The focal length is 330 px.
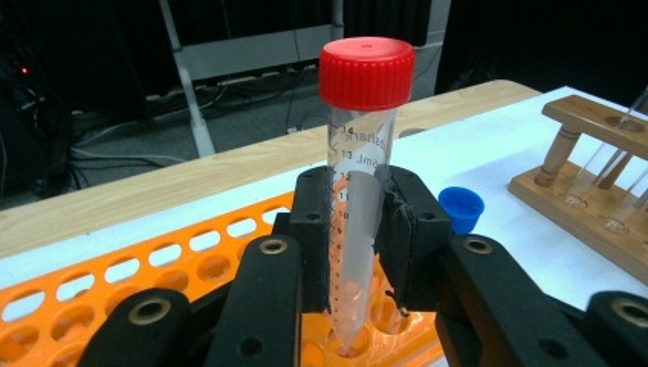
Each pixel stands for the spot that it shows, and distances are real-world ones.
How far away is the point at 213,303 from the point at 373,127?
0.160ft

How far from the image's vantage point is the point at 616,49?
0.849m

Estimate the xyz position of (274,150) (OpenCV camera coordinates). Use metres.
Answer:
(-0.057, -0.039, 0.391)

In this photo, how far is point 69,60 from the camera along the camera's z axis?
1.403m

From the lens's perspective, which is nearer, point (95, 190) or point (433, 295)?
point (433, 295)

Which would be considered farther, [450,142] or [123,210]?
[450,142]

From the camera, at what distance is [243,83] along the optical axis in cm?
202.0

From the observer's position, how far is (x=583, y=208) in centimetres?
25.7

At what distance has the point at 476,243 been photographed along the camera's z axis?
0.072 m

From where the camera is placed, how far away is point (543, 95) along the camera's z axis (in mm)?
449

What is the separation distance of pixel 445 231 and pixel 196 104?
1.615m

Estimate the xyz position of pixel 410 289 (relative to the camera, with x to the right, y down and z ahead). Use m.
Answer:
(0.021, 0.025, 0.078)

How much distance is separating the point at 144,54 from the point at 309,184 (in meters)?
2.012

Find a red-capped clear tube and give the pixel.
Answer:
(359, 190)

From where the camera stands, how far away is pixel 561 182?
28.0cm

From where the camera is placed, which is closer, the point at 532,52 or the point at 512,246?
the point at 512,246

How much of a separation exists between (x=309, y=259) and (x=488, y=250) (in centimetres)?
3.8

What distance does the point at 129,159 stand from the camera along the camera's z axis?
144.7cm
